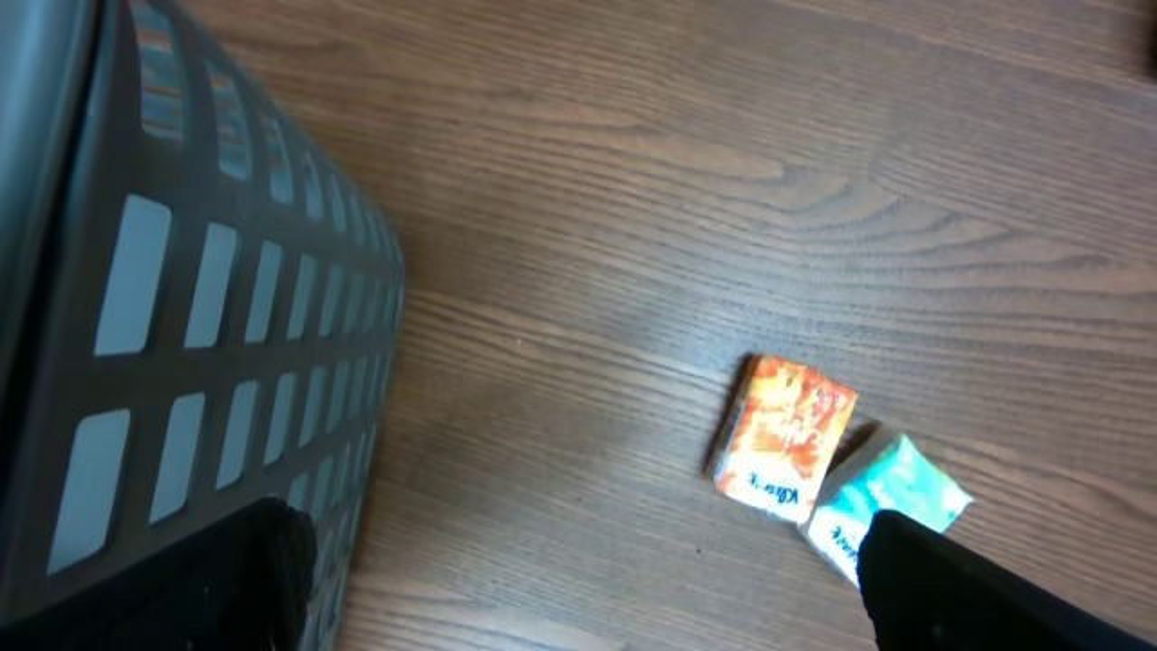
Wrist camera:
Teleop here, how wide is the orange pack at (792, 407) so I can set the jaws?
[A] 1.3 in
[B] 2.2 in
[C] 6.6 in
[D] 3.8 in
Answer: B
